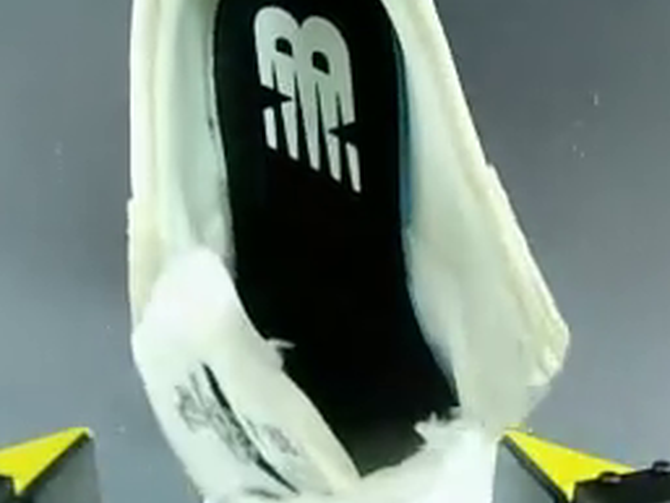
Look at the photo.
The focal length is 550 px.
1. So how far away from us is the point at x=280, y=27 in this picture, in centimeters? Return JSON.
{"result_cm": 15.6}
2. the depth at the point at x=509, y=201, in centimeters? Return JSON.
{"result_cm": 20.4}
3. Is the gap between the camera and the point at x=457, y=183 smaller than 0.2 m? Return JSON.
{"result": true}
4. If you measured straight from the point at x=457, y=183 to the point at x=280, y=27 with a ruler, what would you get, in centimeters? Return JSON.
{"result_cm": 7.7}
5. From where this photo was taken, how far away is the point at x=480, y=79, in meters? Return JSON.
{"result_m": 0.195}
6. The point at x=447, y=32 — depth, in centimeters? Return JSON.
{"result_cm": 19.1}
